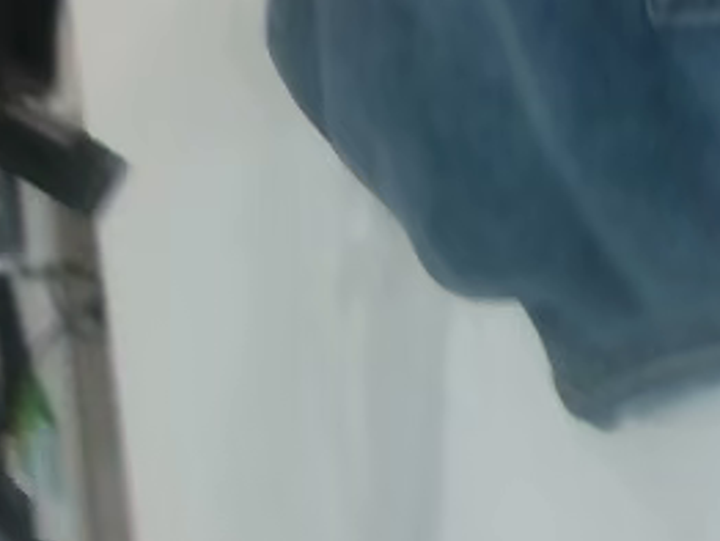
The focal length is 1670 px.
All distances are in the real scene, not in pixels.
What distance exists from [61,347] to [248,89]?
1.248 meters

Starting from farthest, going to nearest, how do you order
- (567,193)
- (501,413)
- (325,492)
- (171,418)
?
(171,418) > (325,492) > (501,413) > (567,193)

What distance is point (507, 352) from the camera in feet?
1.606

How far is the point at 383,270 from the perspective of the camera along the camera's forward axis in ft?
1.883

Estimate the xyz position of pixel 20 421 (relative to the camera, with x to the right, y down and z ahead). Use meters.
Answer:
(-0.410, 0.185, 2.053)

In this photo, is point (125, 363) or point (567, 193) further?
point (125, 363)

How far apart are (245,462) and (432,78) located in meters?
0.358

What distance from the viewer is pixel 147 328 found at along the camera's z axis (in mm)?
894

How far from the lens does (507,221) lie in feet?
1.327

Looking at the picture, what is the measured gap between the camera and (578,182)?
1.210 feet

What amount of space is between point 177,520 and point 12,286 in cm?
123.6

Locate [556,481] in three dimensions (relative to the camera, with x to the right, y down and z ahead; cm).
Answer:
(5.5, 6.0, 46.7)

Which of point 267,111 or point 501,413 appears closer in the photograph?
point 501,413

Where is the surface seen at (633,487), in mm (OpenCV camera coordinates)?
(71, 56, 427)

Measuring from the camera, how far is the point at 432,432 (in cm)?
54.7

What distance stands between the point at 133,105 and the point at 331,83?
39.6 centimetres

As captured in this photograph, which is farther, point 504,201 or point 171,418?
point 171,418

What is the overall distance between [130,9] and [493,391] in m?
0.425

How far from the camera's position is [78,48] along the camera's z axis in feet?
3.214

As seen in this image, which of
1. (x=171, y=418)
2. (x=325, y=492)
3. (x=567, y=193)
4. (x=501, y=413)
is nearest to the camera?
(x=567, y=193)

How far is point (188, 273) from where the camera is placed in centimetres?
80.7

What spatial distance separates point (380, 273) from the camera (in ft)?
1.893

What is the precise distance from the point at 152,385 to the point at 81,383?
101.8cm
